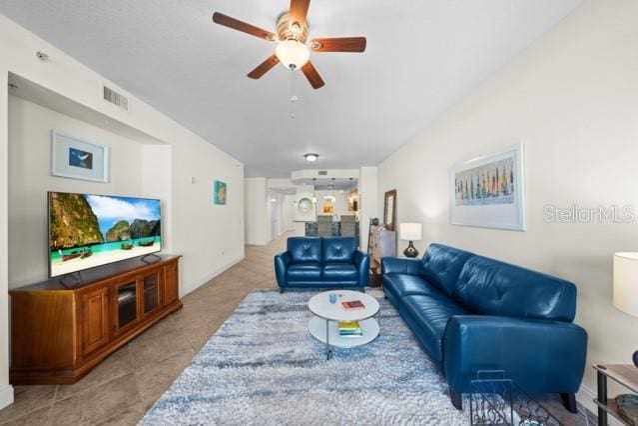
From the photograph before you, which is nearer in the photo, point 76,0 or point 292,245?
point 76,0

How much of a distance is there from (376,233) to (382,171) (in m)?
1.95

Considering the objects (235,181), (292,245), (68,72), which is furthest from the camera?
(235,181)

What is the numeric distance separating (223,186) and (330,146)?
2529 millimetres

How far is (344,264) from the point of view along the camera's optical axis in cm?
383

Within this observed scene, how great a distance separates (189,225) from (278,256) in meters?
1.60

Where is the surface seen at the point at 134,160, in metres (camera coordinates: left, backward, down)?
(2.58, -3.16, -0.73)

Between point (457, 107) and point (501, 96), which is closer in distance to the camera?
point (501, 96)

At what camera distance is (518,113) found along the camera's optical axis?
2.04m

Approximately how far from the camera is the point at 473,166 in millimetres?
2590

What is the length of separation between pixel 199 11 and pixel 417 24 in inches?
61.0

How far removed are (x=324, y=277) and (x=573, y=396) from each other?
2621 mm

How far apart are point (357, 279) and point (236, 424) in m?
2.44

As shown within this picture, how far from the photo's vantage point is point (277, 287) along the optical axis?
3959 millimetres

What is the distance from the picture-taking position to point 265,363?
6.53ft

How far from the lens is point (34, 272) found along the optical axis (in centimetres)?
204

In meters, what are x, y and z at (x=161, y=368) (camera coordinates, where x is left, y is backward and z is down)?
(1.39, -2.00, 1.37)

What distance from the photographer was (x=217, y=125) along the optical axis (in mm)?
3559

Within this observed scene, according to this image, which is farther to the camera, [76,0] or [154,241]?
[154,241]

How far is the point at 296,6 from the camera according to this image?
1290 mm

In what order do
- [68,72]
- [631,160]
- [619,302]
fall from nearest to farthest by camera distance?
[619,302] < [631,160] < [68,72]

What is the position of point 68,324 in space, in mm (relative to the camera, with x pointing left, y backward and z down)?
(1999, -1802, 888)

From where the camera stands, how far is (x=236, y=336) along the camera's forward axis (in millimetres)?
2418
